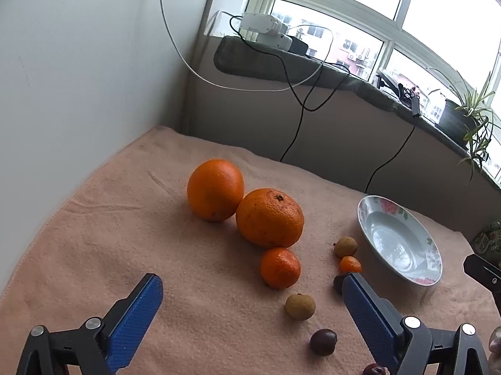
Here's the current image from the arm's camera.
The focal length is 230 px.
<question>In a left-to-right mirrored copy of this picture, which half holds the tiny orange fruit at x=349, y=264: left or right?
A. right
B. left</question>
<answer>B</answer>
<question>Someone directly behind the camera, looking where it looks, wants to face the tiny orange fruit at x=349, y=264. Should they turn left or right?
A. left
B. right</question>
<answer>B</answer>
